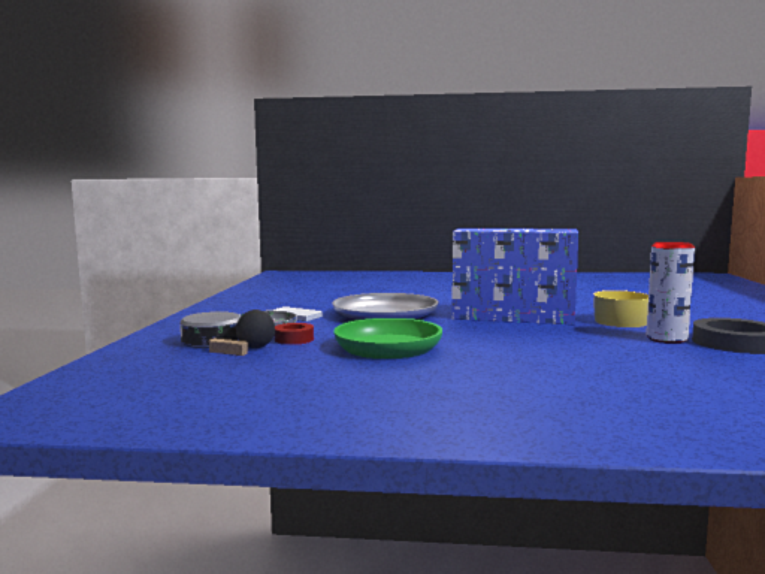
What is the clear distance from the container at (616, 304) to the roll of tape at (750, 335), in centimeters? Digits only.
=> 7.7
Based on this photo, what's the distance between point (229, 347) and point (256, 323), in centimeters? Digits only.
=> 4.6
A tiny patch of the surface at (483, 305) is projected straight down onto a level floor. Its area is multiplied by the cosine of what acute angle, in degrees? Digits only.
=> 90
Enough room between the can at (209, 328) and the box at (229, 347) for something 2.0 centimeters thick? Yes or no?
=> no
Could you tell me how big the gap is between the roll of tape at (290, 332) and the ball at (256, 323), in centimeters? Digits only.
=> 0.9
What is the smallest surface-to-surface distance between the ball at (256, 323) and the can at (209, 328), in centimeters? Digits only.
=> 1.1
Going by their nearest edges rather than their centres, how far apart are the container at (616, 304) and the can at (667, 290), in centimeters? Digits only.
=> 4.8
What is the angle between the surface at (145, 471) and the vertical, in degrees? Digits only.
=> 0
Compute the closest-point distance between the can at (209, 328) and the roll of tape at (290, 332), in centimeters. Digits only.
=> 4.5
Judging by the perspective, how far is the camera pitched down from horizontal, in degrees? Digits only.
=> 9
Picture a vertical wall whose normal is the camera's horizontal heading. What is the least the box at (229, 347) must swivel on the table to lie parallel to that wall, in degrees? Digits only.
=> 23
